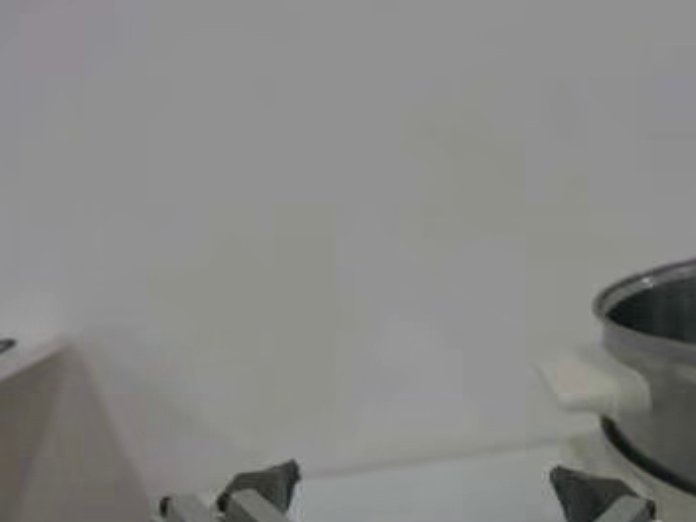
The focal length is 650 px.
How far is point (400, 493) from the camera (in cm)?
66.1
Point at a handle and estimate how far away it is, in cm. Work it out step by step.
Pixel: (594, 384)
Opposite edges: (544, 380), (643, 380)
Size in pixels = 643 - 544 = 99 px
Real size ~ 5.3 cm
Distance from the camera = focal length * real size / size in pixels = 650 * 5.3 / 99 = 34.8 cm
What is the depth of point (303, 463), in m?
0.73
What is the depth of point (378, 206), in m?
0.66
